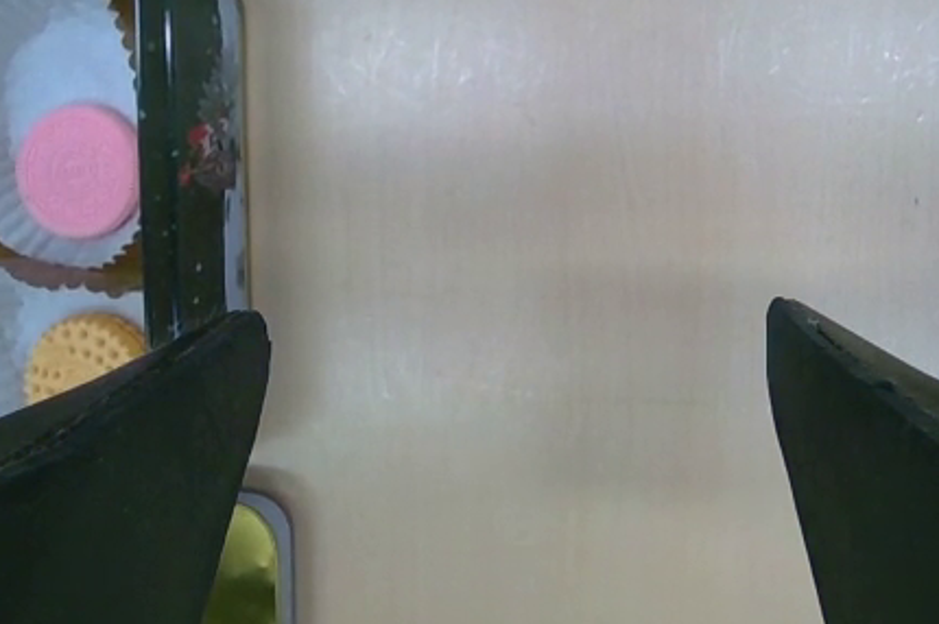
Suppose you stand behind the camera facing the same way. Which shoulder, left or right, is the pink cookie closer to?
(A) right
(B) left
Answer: B
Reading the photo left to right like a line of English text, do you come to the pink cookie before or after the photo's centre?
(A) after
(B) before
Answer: B
